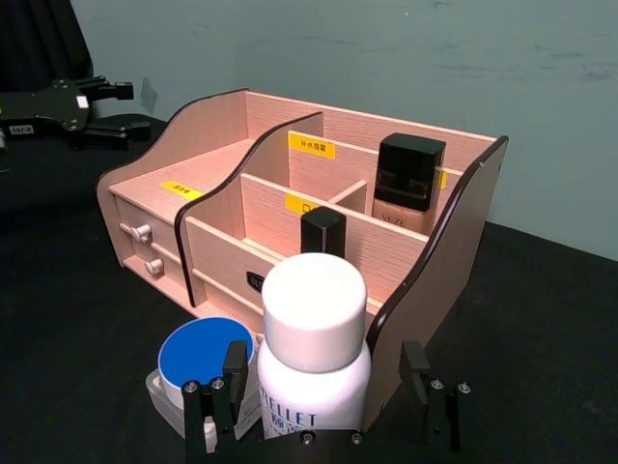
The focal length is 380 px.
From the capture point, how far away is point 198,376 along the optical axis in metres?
0.202

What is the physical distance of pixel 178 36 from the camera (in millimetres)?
675

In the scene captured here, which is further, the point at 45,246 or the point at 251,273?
the point at 45,246

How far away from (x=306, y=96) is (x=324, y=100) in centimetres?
3.4

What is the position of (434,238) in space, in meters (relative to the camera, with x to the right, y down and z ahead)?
(0.071, 0.003, 0.212)

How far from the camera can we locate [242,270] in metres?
0.252

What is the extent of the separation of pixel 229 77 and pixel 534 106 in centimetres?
46.3

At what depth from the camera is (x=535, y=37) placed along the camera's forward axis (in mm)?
358

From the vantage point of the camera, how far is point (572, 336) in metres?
0.292

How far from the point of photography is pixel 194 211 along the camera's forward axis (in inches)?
10.92

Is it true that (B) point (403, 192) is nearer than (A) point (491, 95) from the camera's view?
Yes

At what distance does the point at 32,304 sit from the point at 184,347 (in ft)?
0.648

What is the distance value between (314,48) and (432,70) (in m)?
0.170

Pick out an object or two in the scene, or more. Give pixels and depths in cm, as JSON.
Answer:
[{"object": "facial cleanser bottle", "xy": [314, 330], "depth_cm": 11.5}]

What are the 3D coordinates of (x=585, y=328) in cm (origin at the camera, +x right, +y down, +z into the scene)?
(22.2, 7.6, 30.0)

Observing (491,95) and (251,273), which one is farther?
(491,95)

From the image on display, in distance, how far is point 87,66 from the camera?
0.902m

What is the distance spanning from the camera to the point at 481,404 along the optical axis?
24.4cm
